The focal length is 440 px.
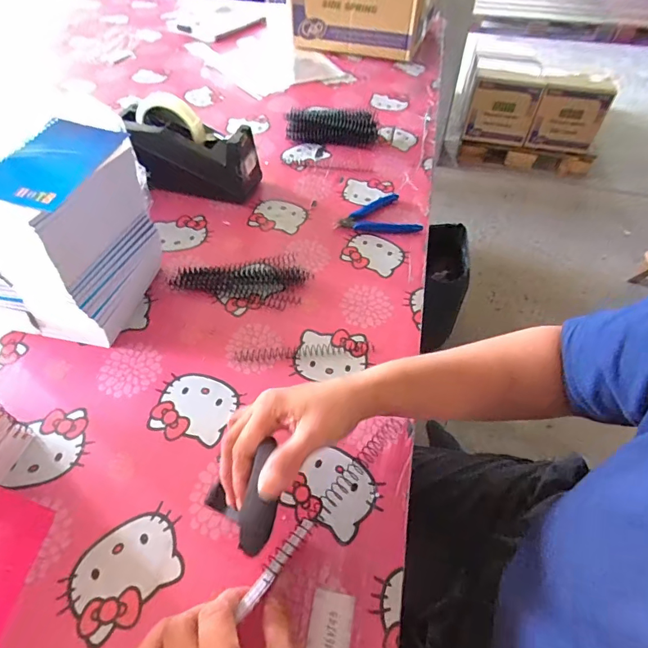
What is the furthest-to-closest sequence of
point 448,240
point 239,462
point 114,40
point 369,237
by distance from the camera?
point 448,240 > point 114,40 > point 369,237 > point 239,462

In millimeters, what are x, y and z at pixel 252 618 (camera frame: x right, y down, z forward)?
(-44, 182, 270)

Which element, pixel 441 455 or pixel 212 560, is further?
pixel 441 455

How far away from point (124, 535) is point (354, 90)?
0.894m

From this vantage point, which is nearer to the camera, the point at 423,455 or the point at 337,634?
the point at 337,634

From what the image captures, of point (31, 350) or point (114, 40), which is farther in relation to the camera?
point (114, 40)

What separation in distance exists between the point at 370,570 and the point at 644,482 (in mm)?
210

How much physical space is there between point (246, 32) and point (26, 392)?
1041 mm

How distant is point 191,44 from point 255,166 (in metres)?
0.598

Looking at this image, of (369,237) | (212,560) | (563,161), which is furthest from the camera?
(563,161)

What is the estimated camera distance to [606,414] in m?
0.358

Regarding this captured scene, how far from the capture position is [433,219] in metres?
2.113

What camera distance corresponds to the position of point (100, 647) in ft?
1.029

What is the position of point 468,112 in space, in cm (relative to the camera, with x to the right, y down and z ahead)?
(71.5, -104.7, 216.8)

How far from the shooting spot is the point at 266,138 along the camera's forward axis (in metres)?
0.766

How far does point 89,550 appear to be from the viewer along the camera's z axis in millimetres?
354

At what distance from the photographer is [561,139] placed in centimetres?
213.5

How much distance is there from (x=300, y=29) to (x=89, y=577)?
1.131 meters

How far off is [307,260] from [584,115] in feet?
6.884

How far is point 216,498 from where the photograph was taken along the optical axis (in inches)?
13.44

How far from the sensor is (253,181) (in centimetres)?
65.8

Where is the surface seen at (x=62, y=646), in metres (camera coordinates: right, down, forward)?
(-0.188, 0.231, 0.314)

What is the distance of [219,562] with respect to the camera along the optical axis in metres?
0.351
